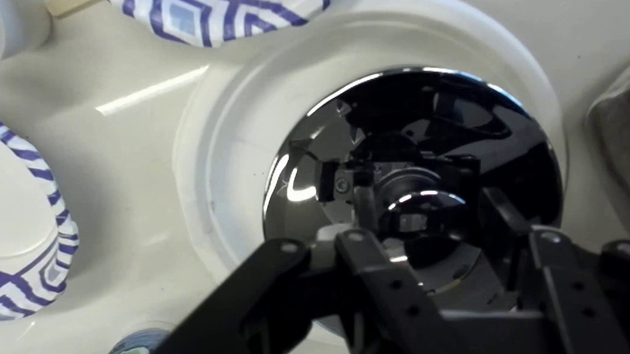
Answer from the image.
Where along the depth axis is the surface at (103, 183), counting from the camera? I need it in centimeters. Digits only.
28
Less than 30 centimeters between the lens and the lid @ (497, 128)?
Yes.
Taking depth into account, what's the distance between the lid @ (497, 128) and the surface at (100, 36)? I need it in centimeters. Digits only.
21
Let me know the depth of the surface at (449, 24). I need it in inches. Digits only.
8
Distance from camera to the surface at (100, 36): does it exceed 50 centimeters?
No.
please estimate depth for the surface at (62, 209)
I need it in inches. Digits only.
10
